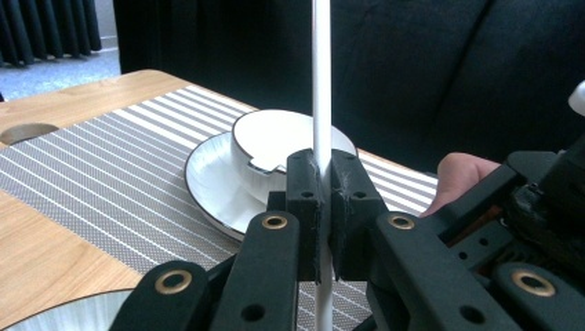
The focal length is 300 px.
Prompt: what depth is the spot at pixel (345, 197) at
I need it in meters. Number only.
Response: 0.080

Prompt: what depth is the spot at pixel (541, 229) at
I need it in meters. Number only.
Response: 0.110

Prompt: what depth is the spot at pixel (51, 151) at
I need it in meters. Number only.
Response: 0.298

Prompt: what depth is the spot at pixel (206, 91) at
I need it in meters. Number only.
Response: 0.496

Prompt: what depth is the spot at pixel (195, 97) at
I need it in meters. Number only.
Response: 0.468

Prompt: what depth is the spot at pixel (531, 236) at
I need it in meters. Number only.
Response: 0.114

